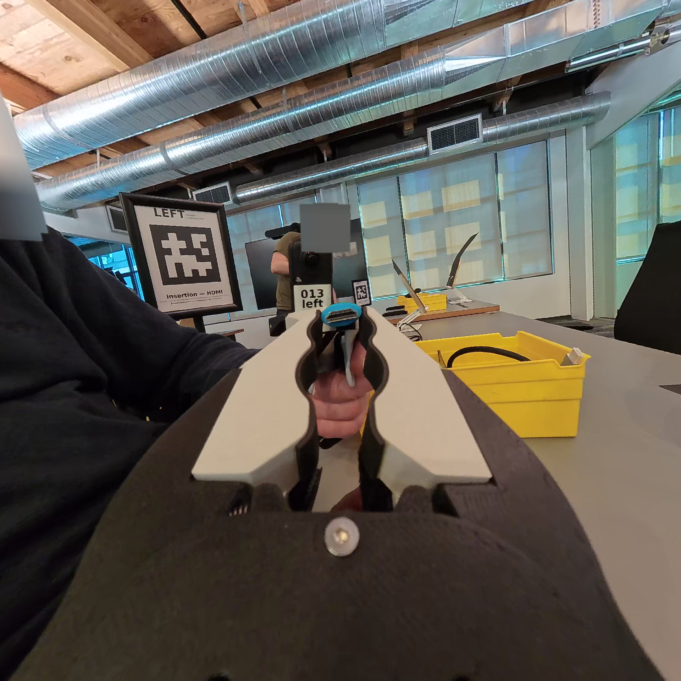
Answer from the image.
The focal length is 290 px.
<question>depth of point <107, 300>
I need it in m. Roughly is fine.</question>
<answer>0.4</answer>
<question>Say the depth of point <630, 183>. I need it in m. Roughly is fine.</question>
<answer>3.9</answer>
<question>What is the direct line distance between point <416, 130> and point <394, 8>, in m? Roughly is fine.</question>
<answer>2.3</answer>
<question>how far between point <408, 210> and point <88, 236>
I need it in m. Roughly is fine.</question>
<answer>5.1</answer>
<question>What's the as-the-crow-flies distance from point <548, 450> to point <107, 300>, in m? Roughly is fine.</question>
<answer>0.6</answer>
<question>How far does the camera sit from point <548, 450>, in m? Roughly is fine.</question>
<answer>0.3</answer>
